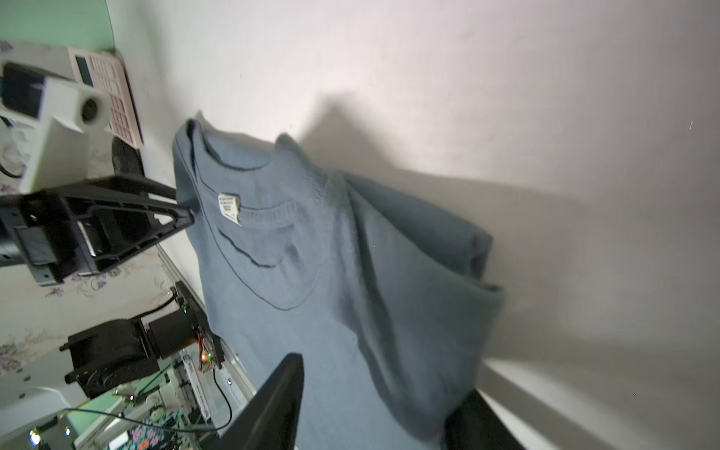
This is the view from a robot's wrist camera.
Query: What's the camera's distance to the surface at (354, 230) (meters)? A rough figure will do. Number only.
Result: 0.09
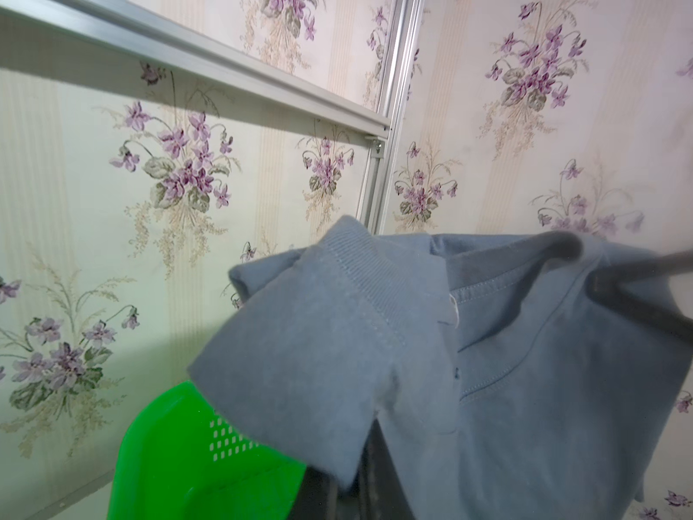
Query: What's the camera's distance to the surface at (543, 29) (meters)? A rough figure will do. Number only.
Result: 0.39
